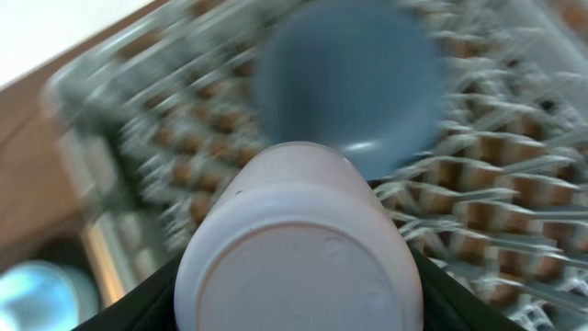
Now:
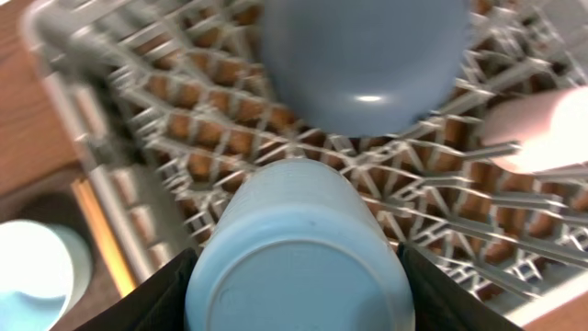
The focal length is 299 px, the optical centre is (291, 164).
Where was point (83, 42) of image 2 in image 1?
[98, 100]
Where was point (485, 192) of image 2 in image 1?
[484, 233]
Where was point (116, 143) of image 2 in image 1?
[122, 191]
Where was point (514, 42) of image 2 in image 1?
[502, 84]
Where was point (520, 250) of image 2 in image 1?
[525, 295]
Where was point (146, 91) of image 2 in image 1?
[151, 142]
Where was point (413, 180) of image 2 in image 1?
[409, 221]
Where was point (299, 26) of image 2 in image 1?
[286, 82]
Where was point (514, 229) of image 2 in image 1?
[518, 271]
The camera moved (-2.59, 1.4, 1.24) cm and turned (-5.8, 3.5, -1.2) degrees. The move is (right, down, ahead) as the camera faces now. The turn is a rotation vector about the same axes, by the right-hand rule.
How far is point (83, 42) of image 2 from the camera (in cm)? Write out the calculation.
In image 1: (98, 100)
Lens distortion: small
With the camera's turn undone = (98, 100) rotated by (5.8, -3.5, 1.2) degrees = (67, 59)
Parallax in y = 59 - 42 = 17 px
Pixels from centre = 59 - 164 = -105 px
Depth = (focal length * move down - pixels from centre * move ahead) / parallax = (299 * 1.4 - (-105) * 1.24) / 17 = (418.6 - (-130.2)) / 17 = 548.8 / 17 = 32.3 cm
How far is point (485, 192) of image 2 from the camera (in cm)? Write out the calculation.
In image 1: (484, 233)
Lens distortion: small
With the camera's turn undone = (484, 233) rotated by (5.8, -3.5, 1.2) degrees = (455, 203)
Parallax in x = 455 - 485 = -30 px
Pixels from centre = 455 - 291 = 164 px
Depth = (focal length * move right - pixels from centre * move ahead) / parallax = (299 * (-2.59) - 164 * 1.24) / (-30) = (-774.41 - 203.36) / (-30) = -977.77 / (-30) = 32.6 cm
